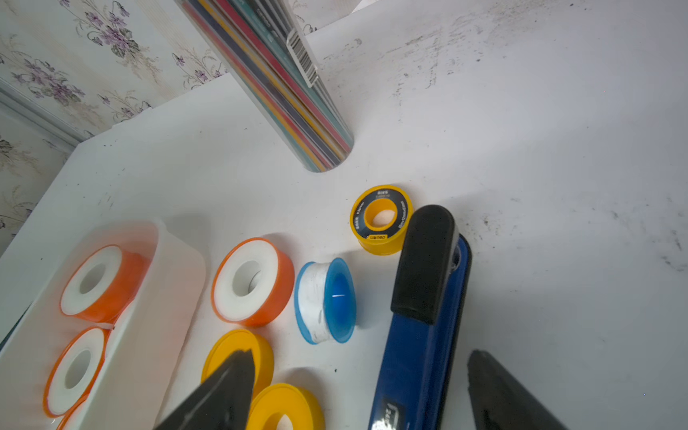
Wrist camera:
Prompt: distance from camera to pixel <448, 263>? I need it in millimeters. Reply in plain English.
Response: As far as I can tell, pixel <448, 263> is 147 mm from the camera.

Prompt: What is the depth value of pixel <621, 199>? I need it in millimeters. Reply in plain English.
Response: From where the picture was taken, pixel <621, 199> is about 173 mm away.

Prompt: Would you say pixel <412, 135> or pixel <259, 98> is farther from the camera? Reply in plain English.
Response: Between pixel <412, 135> and pixel <259, 98>, the object deeper in the scene is pixel <412, 135>.

